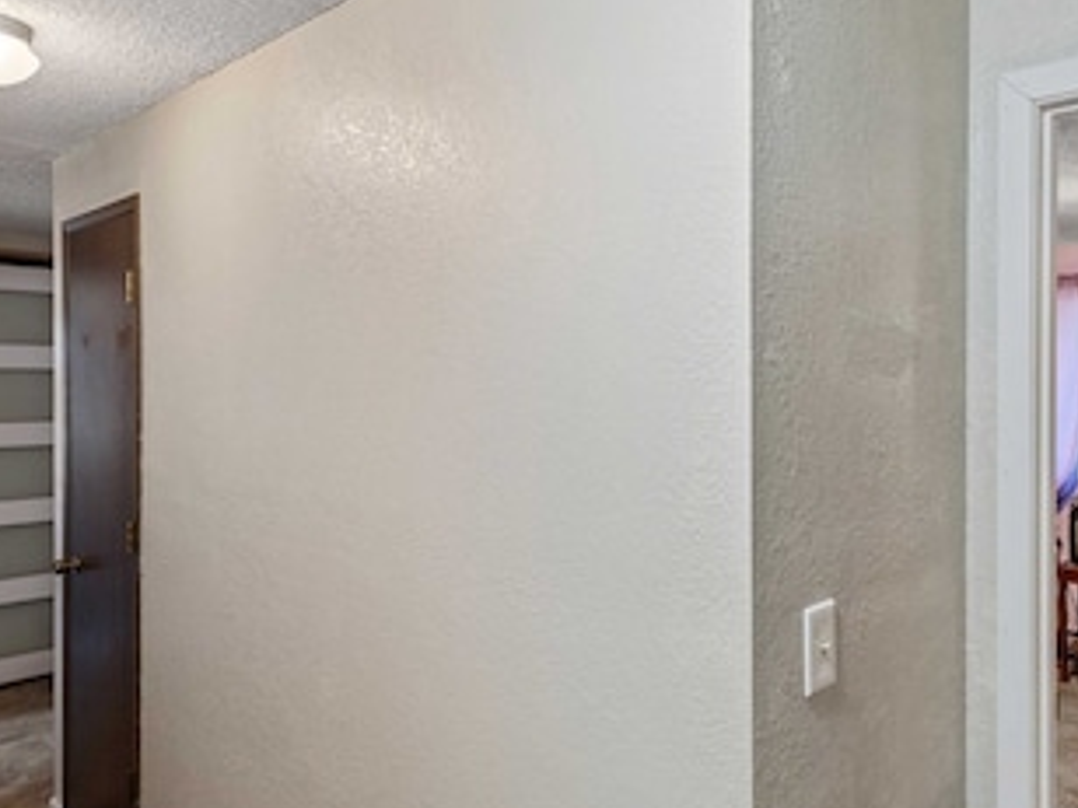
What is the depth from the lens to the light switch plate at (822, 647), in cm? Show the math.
Edges: (820, 599), (819, 694)
True size across the line of sight ≈ 13.2 cm
Size in pixels = sqrt((820 - 819)^2 + (694 - 599)^2) = 95 px
Focal length ≈ 880 px
Depth = focal length * true size / size in pixels = 880 * 13.2 / 95 = 122.3 cm
